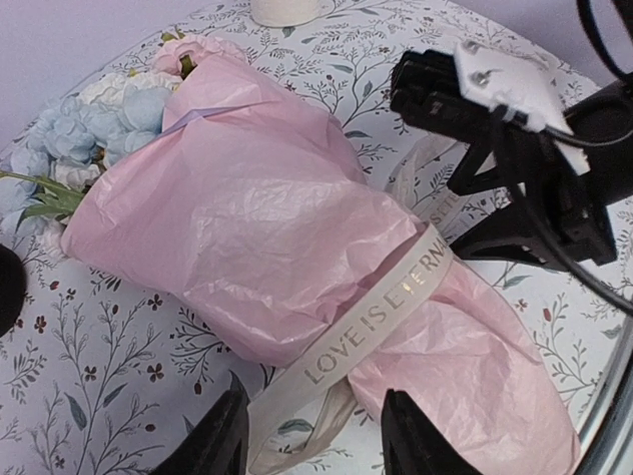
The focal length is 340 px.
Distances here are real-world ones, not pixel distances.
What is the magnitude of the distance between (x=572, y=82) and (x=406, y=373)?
467 mm

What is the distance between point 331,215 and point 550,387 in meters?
0.156

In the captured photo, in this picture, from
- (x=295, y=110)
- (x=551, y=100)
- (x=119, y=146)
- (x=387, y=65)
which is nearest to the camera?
(x=551, y=100)

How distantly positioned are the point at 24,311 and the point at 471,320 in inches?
14.47

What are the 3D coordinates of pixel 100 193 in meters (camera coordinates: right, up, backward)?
(-0.120, 0.024, -0.162)

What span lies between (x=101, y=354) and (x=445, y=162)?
0.335m

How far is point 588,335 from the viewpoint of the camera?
21.0 cm

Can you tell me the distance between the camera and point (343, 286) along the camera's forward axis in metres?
0.176

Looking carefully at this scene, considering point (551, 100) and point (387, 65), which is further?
point (387, 65)

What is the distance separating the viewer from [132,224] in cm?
15.7

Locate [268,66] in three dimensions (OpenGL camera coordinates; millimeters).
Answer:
(-56, 201, -366)

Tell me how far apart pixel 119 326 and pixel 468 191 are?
28.6 centimetres

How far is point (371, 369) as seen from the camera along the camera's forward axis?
6.65 inches

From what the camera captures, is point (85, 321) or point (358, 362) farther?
point (85, 321)

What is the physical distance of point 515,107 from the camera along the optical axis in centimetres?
10.7

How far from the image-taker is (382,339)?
6.28 inches

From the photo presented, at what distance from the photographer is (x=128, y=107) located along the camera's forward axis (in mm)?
176

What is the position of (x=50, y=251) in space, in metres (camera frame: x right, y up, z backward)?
(-0.219, -0.012, -0.222)

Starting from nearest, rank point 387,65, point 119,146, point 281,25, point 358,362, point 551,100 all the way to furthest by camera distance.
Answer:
point 551,100 → point 358,362 → point 119,146 → point 387,65 → point 281,25

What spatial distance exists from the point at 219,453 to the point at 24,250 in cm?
35.2

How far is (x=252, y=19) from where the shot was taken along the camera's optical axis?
428 millimetres

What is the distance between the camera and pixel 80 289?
0.248 m
